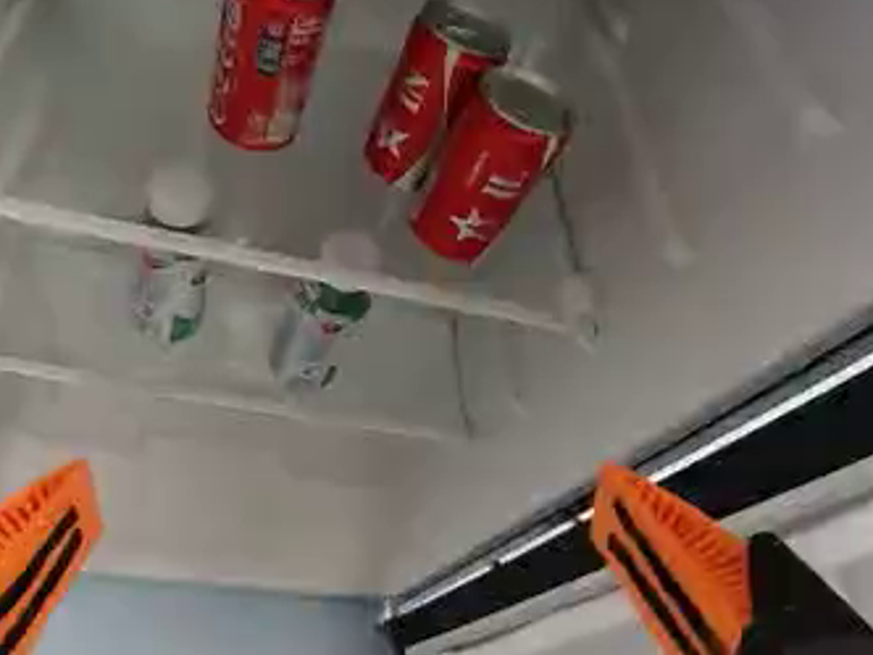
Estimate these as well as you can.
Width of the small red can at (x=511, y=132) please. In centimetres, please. 5.1 cm
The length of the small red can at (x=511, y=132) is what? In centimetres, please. 10.9 cm
